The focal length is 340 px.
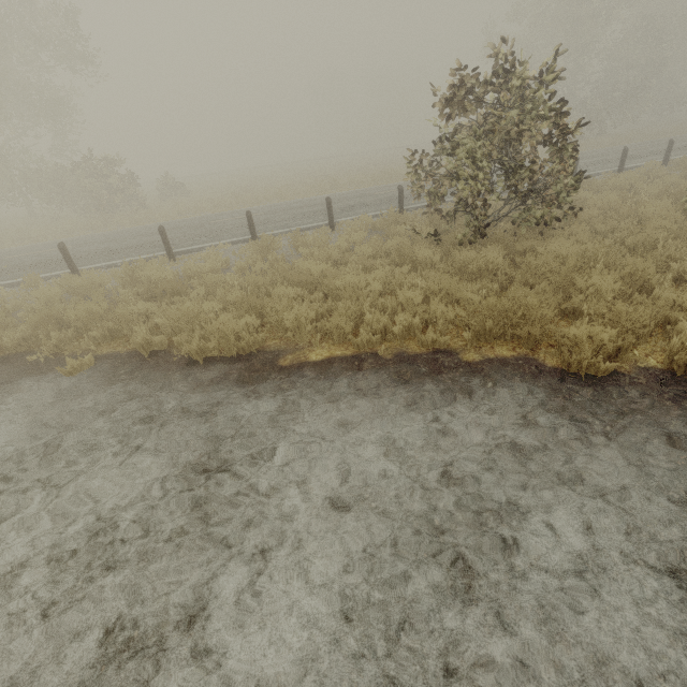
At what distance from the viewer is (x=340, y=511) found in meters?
3.15

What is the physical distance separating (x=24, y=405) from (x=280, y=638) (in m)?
5.28

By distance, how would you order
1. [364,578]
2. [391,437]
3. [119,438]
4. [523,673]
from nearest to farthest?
[523,673]
[364,578]
[391,437]
[119,438]

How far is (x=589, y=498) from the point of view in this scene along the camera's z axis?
9.80 ft

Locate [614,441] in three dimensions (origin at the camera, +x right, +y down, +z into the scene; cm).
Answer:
(270, 98, 342)

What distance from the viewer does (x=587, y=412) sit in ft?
12.3

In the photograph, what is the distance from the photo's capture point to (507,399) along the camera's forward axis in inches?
161

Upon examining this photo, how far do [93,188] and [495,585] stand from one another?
82.1ft

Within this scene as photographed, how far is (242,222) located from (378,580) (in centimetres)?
1330

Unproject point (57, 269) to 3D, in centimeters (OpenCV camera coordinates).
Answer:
(-878, -226, 1055)

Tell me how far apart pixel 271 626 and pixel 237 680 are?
0.33m

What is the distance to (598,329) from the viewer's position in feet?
13.5

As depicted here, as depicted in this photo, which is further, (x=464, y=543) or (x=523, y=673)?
(x=464, y=543)

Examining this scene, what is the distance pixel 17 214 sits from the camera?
91.1ft

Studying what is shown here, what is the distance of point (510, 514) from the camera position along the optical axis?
9.68ft

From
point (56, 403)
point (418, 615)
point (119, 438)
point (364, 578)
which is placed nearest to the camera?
point (418, 615)

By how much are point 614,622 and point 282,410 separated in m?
3.47

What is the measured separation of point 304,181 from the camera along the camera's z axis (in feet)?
84.6

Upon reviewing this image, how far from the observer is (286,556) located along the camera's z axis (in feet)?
9.48

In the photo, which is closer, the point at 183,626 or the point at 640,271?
the point at 183,626

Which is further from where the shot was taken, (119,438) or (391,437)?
(119,438)

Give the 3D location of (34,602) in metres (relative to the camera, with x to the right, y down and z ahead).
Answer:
(-2.53, 2.13, 2.82)
